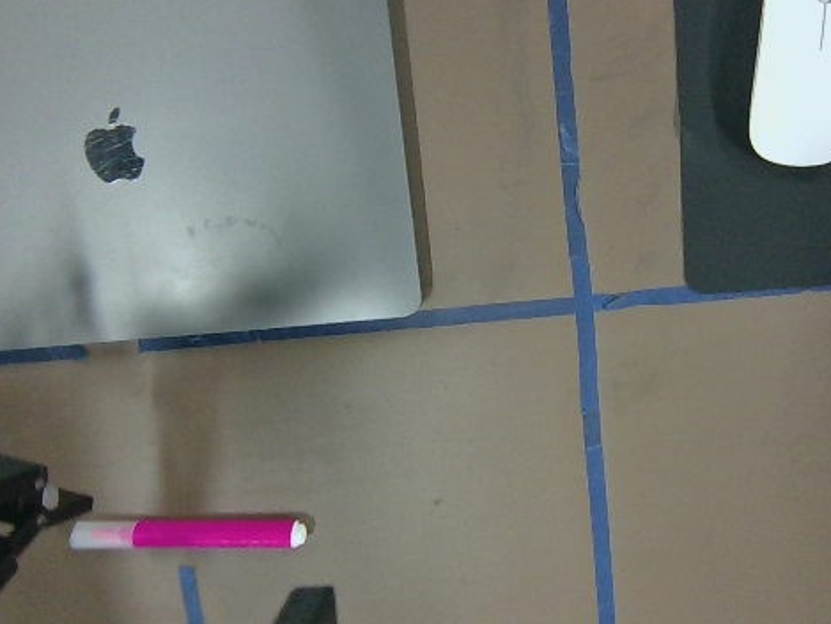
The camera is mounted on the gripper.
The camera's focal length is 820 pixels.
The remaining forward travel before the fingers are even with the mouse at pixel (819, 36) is 26cm.
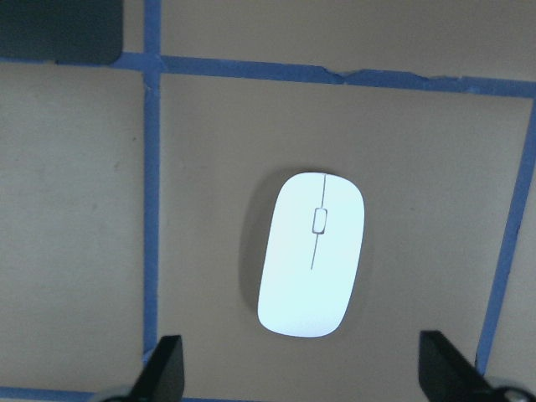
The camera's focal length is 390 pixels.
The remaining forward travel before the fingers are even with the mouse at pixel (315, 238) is 8cm.
